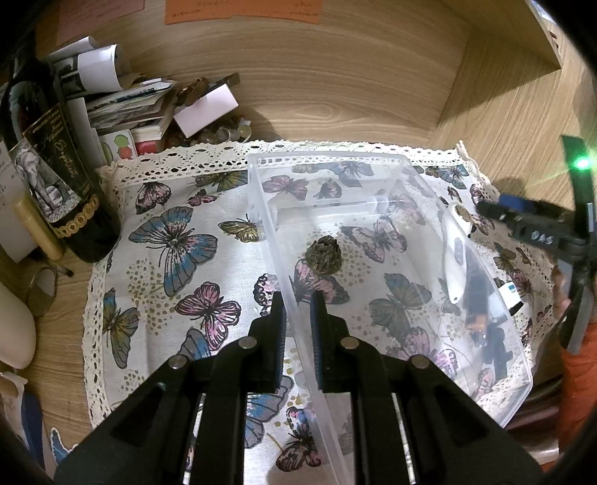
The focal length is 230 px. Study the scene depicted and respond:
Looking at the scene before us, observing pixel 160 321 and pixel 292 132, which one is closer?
pixel 160 321

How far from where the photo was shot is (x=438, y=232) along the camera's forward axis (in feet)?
0.616

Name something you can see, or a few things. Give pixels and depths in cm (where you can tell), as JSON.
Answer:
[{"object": "lace-edged butterfly cloth", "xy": [175, 253]}, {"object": "brown pine cone", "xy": [323, 254], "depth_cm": 19.5}, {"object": "clear plastic box", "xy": [372, 160]}, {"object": "dark wine bottle", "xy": [56, 178]}]

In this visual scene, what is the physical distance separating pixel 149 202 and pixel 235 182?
0.103m

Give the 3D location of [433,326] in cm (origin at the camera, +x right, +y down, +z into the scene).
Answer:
(12.9, 8.1, 18.0)

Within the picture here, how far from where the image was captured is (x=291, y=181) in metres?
0.203

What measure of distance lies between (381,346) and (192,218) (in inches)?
8.35

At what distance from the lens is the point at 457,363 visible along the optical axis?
0.157 metres

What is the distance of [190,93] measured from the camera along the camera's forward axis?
0.184 m

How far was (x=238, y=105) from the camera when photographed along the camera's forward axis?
0.285m

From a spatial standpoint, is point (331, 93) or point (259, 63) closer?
point (259, 63)

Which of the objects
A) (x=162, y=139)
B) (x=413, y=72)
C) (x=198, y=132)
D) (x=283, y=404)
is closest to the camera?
(x=283, y=404)

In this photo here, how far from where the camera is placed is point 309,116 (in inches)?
13.17

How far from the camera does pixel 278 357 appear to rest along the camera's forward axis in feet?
0.245

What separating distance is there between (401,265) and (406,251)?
0.85 inches

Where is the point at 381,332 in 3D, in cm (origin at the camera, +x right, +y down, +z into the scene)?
(7.0, 7.7, 17.3)

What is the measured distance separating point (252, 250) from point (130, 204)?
15.9 cm

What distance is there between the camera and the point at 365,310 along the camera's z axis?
7.26 inches
